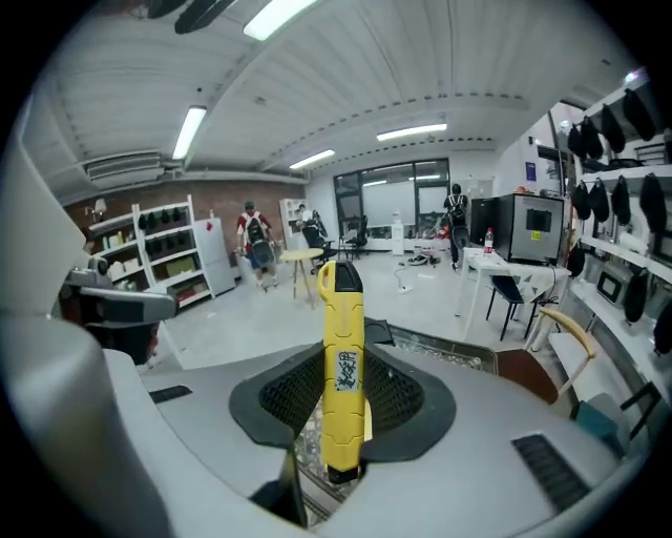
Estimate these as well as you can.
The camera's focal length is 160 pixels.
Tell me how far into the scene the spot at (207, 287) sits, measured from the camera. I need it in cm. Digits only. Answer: 258.0
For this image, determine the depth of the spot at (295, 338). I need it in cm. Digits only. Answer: 152.3
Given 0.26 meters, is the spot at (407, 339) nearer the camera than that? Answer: No
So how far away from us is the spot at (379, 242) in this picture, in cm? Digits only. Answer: 457.4
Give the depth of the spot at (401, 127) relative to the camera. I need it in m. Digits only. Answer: 2.430
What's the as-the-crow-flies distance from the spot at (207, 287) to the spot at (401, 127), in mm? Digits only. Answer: 5002
